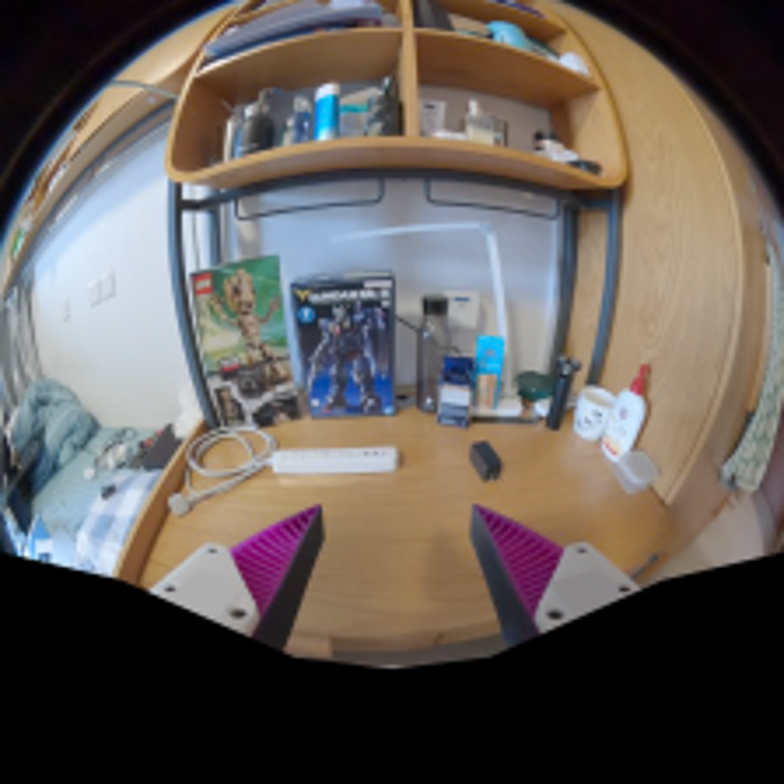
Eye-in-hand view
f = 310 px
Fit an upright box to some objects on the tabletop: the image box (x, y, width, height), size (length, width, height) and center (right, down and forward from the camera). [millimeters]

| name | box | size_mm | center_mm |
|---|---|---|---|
| black power adapter | [469, 441, 31, 39] | [62, 31, 40] | [158, 123, 505] |
| white power strip | [273, 444, 126, 32] | [222, 31, 28] | [-102, 127, 525] |

